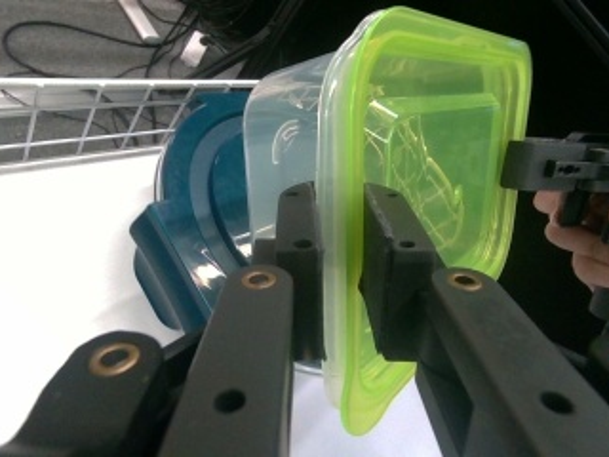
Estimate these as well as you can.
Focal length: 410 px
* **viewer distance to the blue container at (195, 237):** 15.6 cm
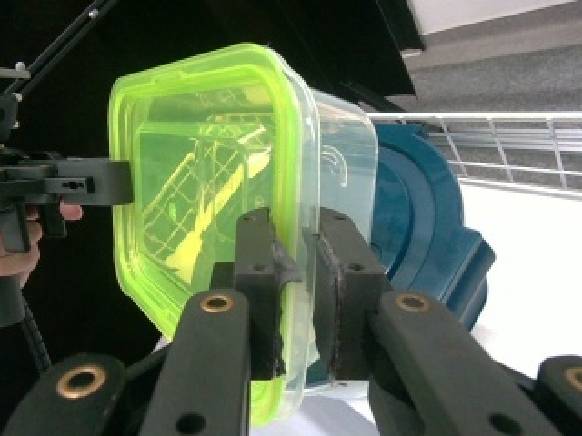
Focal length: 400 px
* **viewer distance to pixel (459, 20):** 173.7 cm
